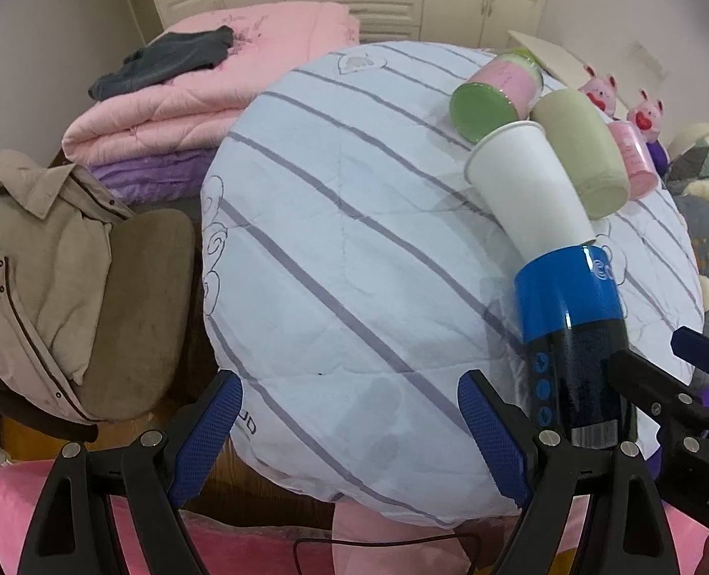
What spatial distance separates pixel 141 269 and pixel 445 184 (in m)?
0.584

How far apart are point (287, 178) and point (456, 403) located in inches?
7.67

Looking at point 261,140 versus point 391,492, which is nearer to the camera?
point 391,492

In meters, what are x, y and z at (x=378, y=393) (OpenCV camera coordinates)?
(0.013, 0.056, 0.159)

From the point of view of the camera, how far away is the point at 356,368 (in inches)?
6.49

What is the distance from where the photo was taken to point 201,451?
0.073 meters

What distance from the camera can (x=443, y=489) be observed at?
141 millimetres

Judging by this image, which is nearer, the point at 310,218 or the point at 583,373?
the point at 583,373

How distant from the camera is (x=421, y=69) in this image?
1.016ft

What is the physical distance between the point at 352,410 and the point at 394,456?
0.034 m

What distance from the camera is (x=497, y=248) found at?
0.199 meters

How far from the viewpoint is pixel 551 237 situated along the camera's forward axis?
0.155 metres

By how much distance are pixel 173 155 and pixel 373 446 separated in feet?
3.003

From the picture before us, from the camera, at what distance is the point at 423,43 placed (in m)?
0.351

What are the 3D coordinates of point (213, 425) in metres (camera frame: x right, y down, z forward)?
(-0.044, 0.043, 0.084)

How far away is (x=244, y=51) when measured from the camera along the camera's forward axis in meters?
0.683

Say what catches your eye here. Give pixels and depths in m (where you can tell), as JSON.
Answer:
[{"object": "pale green cup", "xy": [584, 154], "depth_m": 0.182}, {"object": "small pink cup", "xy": [635, 159]}, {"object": "white paper cup", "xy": [528, 189], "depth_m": 0.161}, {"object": "dark garment", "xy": [167, 62], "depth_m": 0.602}, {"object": "beige jacket", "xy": [25, 260]}]

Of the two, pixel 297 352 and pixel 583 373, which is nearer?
pixel 583 373
